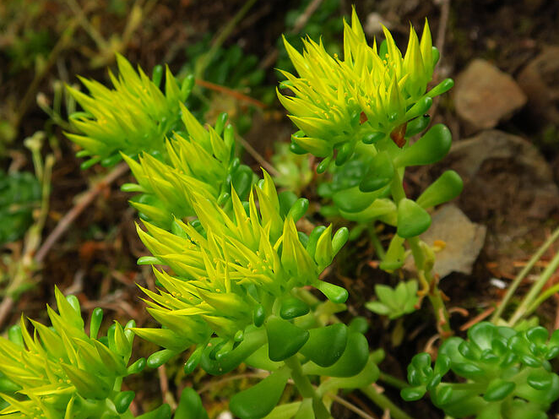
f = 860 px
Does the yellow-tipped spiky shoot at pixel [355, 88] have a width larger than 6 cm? No.
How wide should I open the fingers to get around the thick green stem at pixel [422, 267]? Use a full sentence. To fit around the thick green stem at pixel [422, 267], the fingers should spread 0.3 cm.
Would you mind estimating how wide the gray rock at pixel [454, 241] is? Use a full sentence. The span of the gray rock at pixel [454, 241] from edge to edge is 1.6 cm.
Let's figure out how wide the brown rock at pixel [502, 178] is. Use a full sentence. The width of the brown rock at pixel [502, 178] is 2.2 cm.
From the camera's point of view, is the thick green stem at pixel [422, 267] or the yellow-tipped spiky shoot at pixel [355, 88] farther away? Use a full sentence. From the camera's viewpoint, the farther of the yellow-tipped spiky shoot at pixel [355, 88] and the thick green stem at pixel [422, 267] is the thick green stem.
